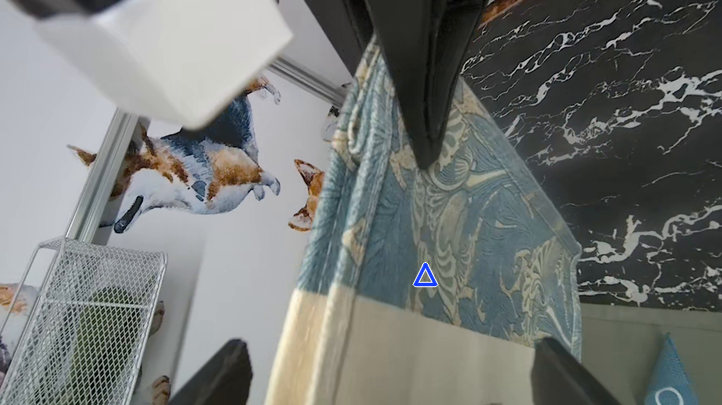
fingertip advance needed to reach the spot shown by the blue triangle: 35 mm.
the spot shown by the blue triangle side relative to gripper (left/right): Right.
